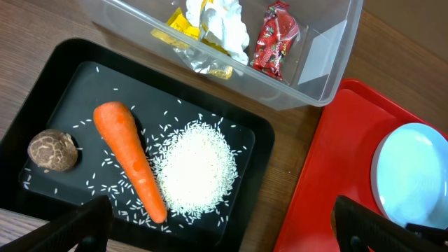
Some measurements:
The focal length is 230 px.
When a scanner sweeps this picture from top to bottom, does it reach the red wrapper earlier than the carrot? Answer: Yes
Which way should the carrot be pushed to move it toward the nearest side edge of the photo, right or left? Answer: Left
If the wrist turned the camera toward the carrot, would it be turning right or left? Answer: Left
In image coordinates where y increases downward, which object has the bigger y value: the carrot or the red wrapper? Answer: The carrot
